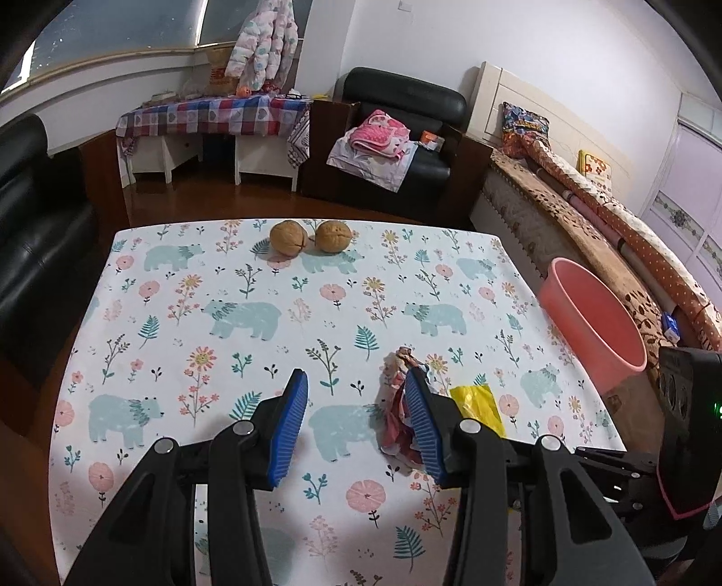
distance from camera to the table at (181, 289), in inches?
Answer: About 8.3 in
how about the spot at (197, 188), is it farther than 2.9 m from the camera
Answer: No
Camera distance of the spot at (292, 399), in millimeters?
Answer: About 98 mm
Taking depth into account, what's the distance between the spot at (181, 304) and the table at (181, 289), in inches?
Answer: About 0.7 in
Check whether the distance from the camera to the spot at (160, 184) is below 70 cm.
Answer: No
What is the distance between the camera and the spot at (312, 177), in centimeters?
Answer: About 131.2 cm
